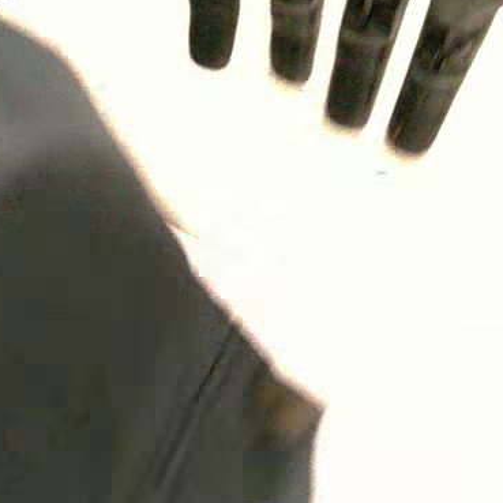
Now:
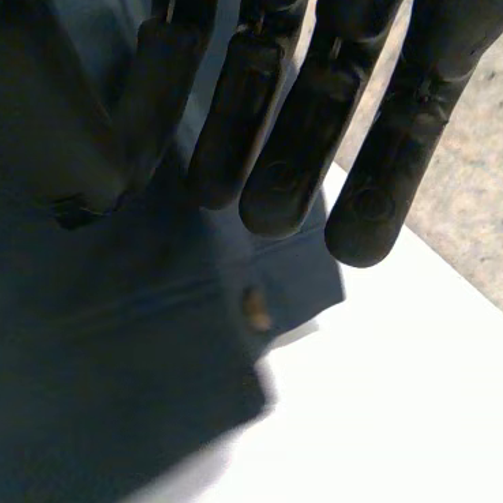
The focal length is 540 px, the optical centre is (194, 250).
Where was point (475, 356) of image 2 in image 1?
[389, 428]
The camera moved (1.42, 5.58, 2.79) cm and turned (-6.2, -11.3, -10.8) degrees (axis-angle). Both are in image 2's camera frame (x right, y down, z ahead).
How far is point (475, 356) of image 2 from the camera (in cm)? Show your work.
Match in image 1: (389, 428)
Lens distortion: small
Without the rotation = (389, 428) rotated by (6.2, 11.3, 10.8) degrees = (475, 423)
Shift in y = 423 - 356 = 67 px
Pixels from centre = 423 - 250 = 173 px
Depth = (focal length * move down - pixels from centre * move ahead) / shift = (540 * 5.58 - 173 * 2.79) / 67 = (3013.2 - 482.67) / 67 = 2530.53 / 67 = 37.8 cm
